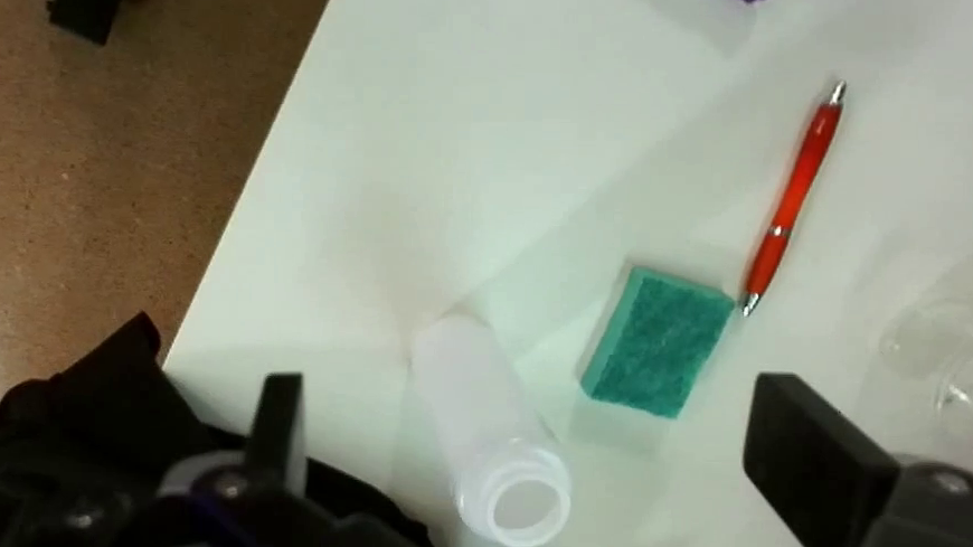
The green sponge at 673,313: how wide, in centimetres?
In reality, the green sponge at 673,313 is 6 cm wide.
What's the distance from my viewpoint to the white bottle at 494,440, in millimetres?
The z-distance from the camera to the white bottle at 494,440 is 348 mm.
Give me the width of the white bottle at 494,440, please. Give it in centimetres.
In reality, the white bottle at 494,440 is 4 cm wide.
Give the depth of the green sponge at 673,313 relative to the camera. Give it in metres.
Looking through the camera, the green sponge at 673,313 is about 0.48 m away.
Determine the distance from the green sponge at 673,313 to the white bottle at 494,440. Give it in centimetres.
Straight-line distance, the green sponge at 673,313 to the white bottle at 494,440: 19 cm.
